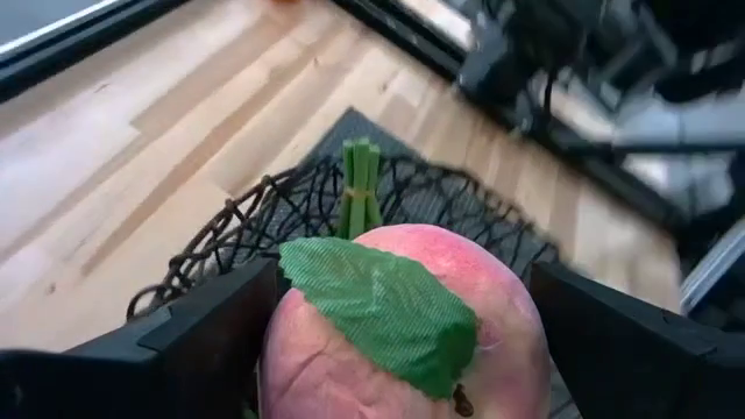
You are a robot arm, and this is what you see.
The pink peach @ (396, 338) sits 1.5 in from the gripper's fingertips.
